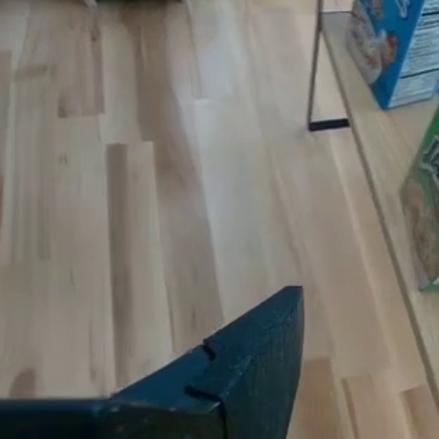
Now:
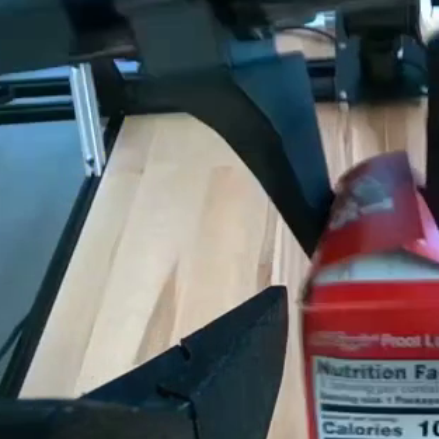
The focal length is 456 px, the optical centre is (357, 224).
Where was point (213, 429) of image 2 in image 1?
on the gripper
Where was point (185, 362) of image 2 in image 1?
on the gripper
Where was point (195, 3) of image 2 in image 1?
out of view
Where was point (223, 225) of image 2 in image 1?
out of view
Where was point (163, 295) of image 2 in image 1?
out of view
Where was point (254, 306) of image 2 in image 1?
on the gripper
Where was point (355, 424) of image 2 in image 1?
out of view
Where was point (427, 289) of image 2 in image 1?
moved
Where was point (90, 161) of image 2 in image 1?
out of view
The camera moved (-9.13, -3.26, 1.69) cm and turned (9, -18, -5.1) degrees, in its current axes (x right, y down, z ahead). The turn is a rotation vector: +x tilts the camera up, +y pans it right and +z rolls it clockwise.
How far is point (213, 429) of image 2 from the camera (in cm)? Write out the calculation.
Same point in image 1: it moves with the camera, so can't triangulate
Depth by eye ≈ 6.6 cm
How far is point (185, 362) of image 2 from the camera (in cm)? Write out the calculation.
Same point in image 1: it moves with the camera, so can't triangulate
Depth by eye ≈ 6.8 cm
